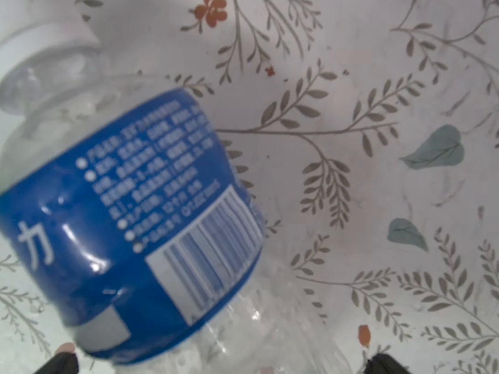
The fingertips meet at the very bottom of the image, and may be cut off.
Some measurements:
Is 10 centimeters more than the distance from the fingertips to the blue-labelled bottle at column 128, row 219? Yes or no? Yes
